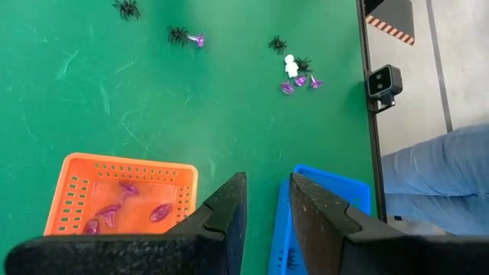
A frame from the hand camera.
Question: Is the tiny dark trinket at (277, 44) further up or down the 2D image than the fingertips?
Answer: up

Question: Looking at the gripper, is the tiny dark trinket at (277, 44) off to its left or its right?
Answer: right

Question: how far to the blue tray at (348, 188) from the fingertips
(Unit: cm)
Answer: about 24.1 centimeters

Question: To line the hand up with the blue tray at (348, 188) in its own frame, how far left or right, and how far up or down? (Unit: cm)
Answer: right by 12.0 centimeters, then down by 11.0 centimeters

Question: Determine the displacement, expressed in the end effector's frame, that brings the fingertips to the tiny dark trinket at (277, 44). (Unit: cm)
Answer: right by 3.8 centimeters, then up by 6.4 centimeters, then forward by 32.5 centimeters

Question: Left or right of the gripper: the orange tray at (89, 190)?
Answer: left

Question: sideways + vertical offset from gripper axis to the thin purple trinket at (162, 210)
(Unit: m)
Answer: left by 0.102 meters, then down by 0.109 meters

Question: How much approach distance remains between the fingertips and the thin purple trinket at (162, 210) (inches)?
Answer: about 5.1 inches

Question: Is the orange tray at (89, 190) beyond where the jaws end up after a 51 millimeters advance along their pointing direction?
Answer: yes

